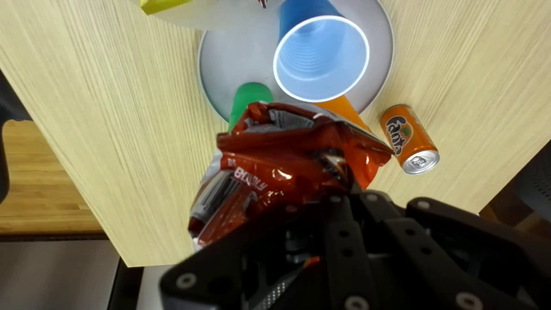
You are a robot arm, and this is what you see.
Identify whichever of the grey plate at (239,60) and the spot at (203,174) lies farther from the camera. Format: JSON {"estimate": "spot at (203,174)"}
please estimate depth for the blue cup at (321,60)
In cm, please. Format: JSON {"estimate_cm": 38.3}
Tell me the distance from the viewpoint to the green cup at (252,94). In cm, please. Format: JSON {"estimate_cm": 42.7}
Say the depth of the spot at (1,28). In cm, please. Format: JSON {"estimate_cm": 37.3}
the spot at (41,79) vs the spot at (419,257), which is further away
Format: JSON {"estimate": "spot at (41,79)"}
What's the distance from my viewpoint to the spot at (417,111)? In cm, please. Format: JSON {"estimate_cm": 51.1}
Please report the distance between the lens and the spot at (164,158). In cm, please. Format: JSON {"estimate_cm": 54.8}
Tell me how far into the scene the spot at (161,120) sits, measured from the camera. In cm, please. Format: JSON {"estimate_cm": 48.9}
